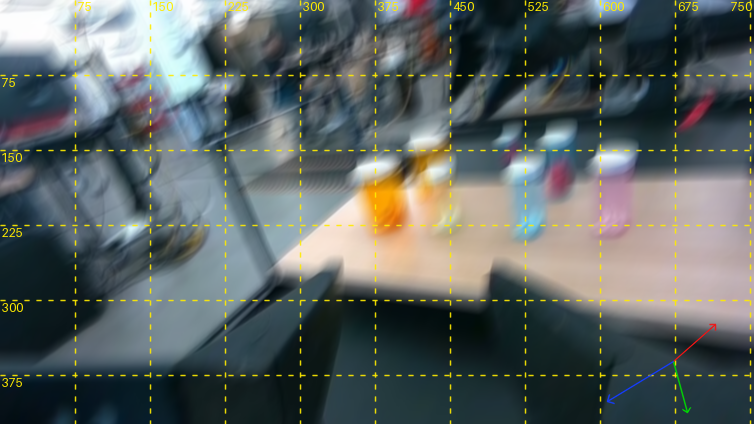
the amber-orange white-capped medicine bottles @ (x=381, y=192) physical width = 4.3 centimeters
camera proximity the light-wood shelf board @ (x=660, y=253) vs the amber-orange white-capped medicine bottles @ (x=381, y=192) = the light-wood shelf board
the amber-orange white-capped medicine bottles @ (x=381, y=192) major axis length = 7.5 centimeters
